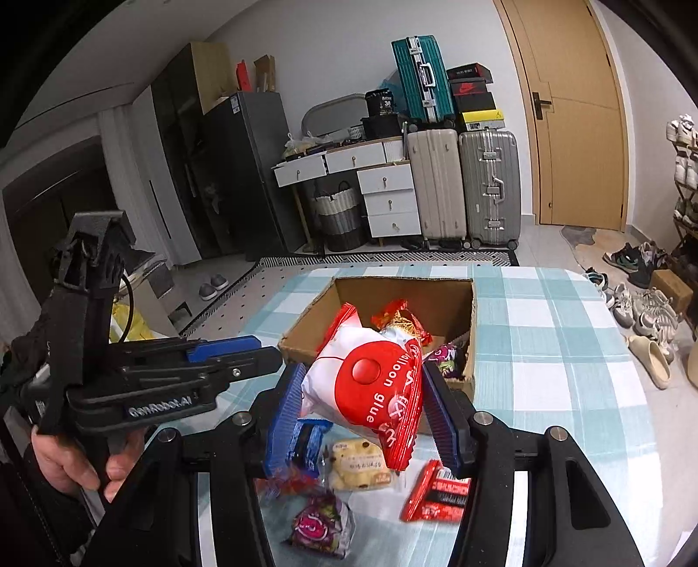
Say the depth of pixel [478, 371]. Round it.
0.3 meters.

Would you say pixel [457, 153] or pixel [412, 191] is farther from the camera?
Pixel [412, 191].

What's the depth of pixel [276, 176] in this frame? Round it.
1.7 meters.

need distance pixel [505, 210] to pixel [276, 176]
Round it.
1.5 meters.

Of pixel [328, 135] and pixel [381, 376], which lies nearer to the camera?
Pixel [381, 376].

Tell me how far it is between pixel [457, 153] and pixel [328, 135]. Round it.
1.0 meters.

